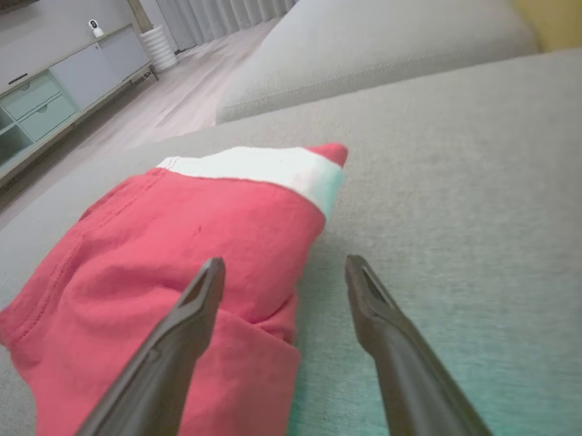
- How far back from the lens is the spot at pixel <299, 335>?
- 14 cm.
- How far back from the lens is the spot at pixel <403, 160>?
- 20 cm.
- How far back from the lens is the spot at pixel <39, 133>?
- 189 cm.
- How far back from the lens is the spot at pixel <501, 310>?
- 12 cm.
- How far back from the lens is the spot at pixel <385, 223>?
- 17 cm.
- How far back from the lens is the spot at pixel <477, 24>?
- 47 cm.
